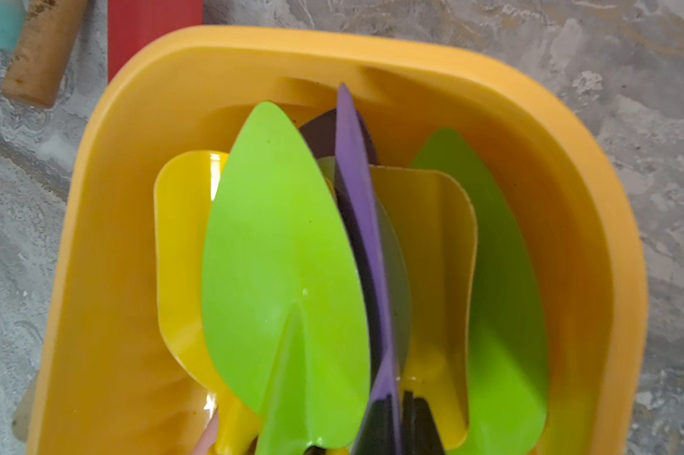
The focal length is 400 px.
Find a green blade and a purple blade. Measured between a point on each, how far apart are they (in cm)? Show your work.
Green blade: pixel (283, 307), depth: about 11.8 cm
Purple blade: pixel (355, 183), depth: about 10.2 cm
Gap across the image: about 4.1 cm
Depth gap = 11.8 - 10.2 = 1.6 cm
Straight-line distance = sqrt(gap across the image^2 + depth gap^2) = sqrt(4.1^2 + 1.6^2) = 4.4 cm
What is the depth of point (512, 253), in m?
0.118
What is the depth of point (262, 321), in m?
0.122
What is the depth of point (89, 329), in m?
0.138
